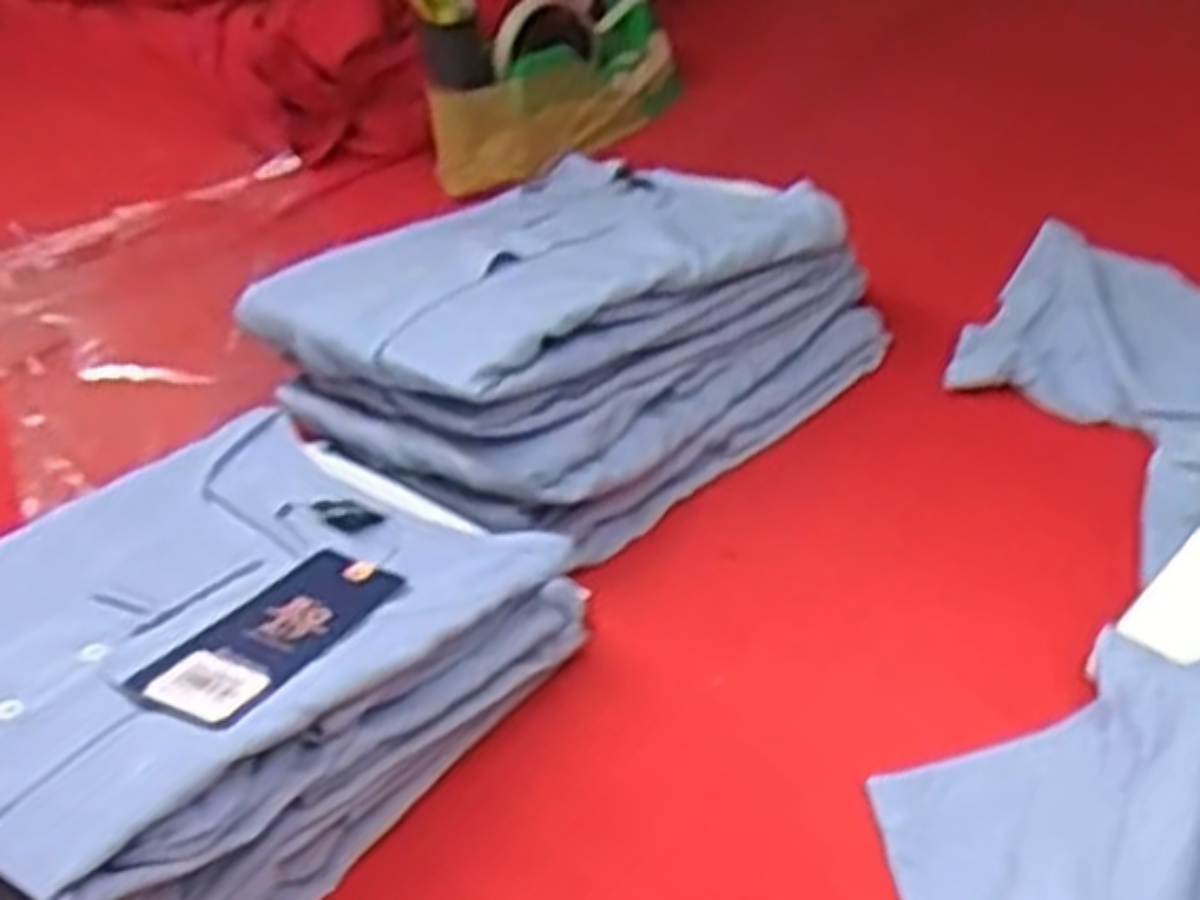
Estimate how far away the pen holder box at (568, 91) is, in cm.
102.7
